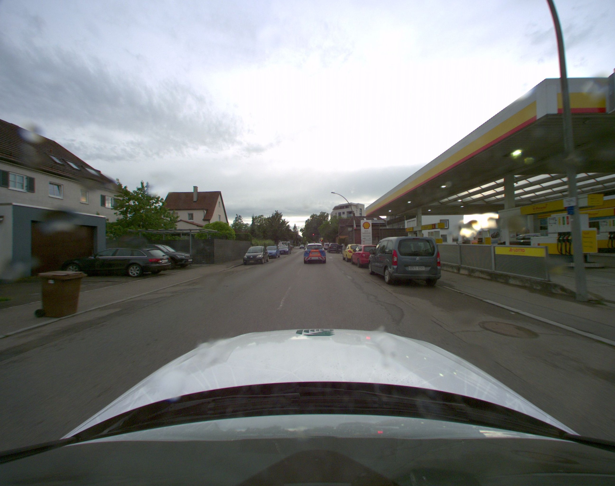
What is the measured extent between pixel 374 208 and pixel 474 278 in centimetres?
1718

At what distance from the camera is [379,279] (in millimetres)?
9465

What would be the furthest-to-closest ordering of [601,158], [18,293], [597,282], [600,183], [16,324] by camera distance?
1. [600,183]
2. [601,158]
3. [18,293]
4. [597,282]
5. [16,324]

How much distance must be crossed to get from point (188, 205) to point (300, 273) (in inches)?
1301

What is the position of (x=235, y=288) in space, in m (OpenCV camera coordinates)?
(-2.85, 1.71, 8.57)

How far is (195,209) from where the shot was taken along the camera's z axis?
35.2 m

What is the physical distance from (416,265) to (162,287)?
9699 millimetres

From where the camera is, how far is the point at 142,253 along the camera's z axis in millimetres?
11273

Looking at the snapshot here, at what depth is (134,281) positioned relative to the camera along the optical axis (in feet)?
33.2

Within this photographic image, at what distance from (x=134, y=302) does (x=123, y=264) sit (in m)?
5.57

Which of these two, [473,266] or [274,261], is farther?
[274,261]

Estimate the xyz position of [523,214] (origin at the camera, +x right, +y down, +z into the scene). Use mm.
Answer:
(10993, -1384, 11978)

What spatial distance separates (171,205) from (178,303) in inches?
1467

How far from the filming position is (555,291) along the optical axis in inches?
250

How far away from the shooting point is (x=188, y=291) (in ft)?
27.2

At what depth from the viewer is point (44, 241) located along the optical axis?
11.4m

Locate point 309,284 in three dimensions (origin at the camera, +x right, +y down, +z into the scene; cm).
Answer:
(-8, 157, 851)

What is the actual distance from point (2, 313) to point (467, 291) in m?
12.3

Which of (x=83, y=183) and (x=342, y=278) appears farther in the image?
(x=83, y=183)

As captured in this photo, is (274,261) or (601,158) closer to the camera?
(601,158)

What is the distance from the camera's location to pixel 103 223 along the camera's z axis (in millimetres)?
14331

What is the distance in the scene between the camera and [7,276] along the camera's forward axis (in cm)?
993

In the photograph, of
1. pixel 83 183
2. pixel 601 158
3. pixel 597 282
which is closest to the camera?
pixel 597 282
